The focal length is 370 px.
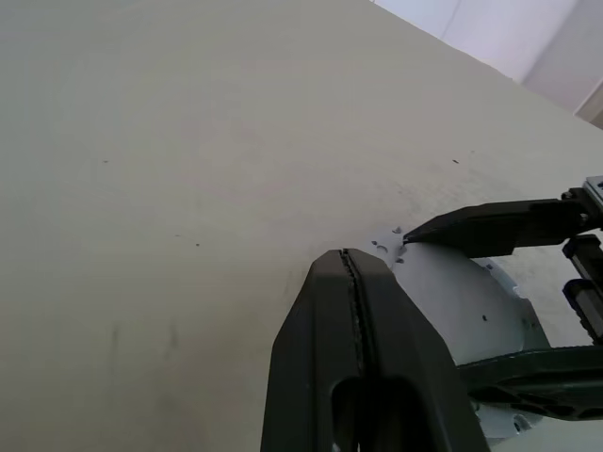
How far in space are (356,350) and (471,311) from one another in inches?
4.71

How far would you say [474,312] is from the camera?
0.524ft

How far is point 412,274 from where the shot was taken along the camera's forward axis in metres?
0.17

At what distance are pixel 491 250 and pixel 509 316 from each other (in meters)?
0.03

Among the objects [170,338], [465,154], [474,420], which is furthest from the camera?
[465,154]

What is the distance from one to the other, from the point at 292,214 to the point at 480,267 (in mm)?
109

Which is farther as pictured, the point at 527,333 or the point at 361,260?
the point at 527,333

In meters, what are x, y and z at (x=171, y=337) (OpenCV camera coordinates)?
(-0.054, 0.045, 0.153)

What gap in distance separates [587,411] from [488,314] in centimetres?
4.7

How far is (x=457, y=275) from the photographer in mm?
172

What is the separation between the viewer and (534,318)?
6.52 inches

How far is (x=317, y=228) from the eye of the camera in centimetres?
22.6

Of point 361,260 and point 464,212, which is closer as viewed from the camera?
point 361,260

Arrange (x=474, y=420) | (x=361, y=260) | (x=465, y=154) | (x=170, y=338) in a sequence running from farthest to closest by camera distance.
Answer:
(x=465, y=154) > (x=170, y=338) > (x=361, y=260) > (x=474, y=420)

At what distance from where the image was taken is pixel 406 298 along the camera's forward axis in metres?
0.07

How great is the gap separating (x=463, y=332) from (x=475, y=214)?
0.179ft

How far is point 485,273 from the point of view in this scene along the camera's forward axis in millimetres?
176

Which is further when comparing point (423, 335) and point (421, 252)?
point (421, 252)

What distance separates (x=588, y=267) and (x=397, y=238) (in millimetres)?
84

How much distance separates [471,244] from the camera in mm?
178

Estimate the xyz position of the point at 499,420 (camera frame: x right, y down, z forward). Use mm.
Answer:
(70, 68, 131)

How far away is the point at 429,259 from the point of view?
0.573ft

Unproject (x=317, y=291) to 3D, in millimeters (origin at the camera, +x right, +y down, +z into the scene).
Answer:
(3, 12, 71)
